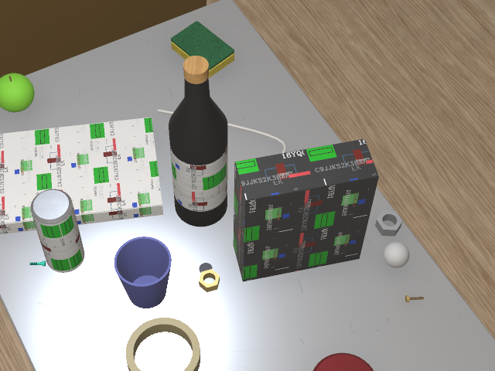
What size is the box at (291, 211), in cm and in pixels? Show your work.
Physical size: about 18.7 cm
Endpoints: (234, 222), (374, 197)
Apparent size = sqrt((374 - 234)^2 + (222 - 197)^2) = 142 px
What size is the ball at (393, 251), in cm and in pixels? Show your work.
Physical size: about 3.4 cm
Endpoints: (387, 245), (405, 263)
Apparent size = sqrt((405 - 387)^2 + (263 - 245)^2) = 25 px
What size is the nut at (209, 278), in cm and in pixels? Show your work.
Physical size: about 3.0 cm
Endpoints: (209, 270), (209, 291)
Apparent size = 291 - 270 = 21 px
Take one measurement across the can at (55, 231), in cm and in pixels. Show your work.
Physical size: about 5.0 cm
Endpoints: (39, 235), (77, 226)
Apparent size = sqrt((77 - 39)^2 + (235 - 226)^2) = 39 px
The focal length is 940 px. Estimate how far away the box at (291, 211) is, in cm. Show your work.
Distance from the camera = focal length * physical size / apparent size = 940 * 18.7 / 142 = 123.8 cm
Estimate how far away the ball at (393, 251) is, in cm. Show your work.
Distance from the camera = focal length * physical size / apparent size = 940 * 3.4 / 25 = 127.8 cm
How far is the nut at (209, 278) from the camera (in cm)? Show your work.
Distance from the camera = focal length * physical size / apparent size = 940 * 3.0 / 21 = 134.3 cm
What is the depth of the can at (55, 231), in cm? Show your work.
Distance from the camera = focal length * physical size / apparent size = 940 * 5.0 / 39 = 120.5 cm
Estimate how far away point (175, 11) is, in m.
1.726
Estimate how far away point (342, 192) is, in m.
1.156
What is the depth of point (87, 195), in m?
1.333
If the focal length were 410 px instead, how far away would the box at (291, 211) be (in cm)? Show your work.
Distance from the camera = focal length * physical size / apparent size = 410 * 18.7 / 142 = 54.0 cm
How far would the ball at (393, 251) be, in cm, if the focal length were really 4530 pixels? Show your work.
Distance from the camera = focal length * physical size / apparent size = 4530 * 3.4 / 25 = 616.1 cm
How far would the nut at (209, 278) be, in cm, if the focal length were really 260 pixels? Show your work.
Distance from the camera = focal length * physical size / apparent size = 260 * 3.0 / 21 = 37.1 cm
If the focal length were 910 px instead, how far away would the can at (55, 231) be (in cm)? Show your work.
Distance from the camera = focal length * physical size / apparent size = 910 * 5.0 / 39 = 116.7 cm
